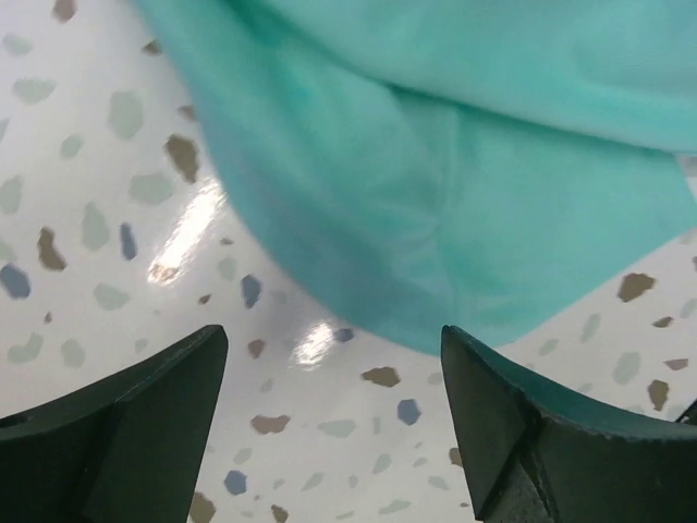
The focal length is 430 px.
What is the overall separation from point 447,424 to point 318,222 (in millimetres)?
128

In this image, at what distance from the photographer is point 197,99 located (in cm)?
17.5

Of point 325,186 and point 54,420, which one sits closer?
point 54,420

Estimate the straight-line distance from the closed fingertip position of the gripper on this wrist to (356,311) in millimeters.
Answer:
58

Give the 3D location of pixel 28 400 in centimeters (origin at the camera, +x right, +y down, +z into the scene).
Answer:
(-15.8, 6.5, 20.3)

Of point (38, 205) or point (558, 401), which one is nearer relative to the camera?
point (558, 401)

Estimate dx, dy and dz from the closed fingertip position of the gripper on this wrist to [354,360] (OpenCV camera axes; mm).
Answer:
(8, 23, 64)

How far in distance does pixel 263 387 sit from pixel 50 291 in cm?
10.6

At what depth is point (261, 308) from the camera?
201mm

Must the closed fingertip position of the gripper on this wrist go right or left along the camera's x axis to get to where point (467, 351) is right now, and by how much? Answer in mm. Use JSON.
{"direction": "right", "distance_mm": 39}

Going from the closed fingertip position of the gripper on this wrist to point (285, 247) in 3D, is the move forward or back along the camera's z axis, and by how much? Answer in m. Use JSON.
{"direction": "forward", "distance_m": 0.046}

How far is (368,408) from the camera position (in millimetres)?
220

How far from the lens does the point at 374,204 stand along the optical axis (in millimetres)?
192

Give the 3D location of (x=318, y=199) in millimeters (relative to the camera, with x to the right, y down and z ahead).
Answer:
(-17, -29, 190)

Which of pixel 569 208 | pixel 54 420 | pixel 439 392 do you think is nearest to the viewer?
pixel 54 420

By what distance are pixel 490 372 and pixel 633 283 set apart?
160 millimetres

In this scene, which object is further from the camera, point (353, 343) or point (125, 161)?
point (353, 343)

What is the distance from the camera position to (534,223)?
0.20m

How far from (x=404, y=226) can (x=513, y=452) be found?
0.12m

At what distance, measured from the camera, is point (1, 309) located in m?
0.19

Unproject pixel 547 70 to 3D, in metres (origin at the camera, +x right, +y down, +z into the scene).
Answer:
(0.084, -0.085, 0.184)

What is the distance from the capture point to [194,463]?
0.12 m

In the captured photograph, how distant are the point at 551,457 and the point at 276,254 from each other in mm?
148

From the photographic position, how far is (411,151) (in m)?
0.19

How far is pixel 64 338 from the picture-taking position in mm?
196

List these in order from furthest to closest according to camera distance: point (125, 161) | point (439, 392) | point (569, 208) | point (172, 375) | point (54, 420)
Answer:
point (439, 392) → point (569, 208) → point (125, 161) → point (172, 375) → point (54, 420)

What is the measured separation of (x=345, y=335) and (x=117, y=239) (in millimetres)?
113
